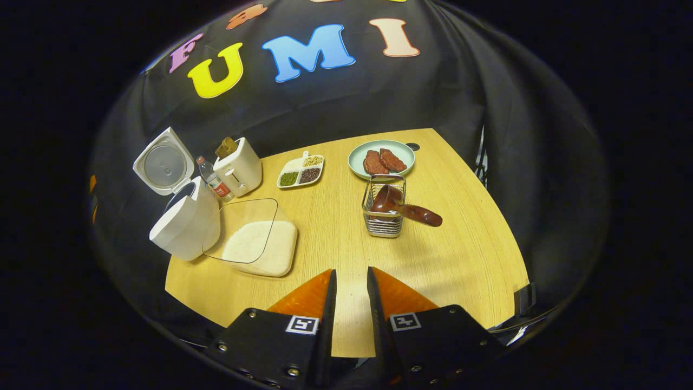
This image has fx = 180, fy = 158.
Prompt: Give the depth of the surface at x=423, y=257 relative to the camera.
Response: approx. 11.0 in

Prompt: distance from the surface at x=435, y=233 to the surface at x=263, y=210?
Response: approx. 14.9 in

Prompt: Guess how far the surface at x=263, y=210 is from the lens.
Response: approx. 14.7 in

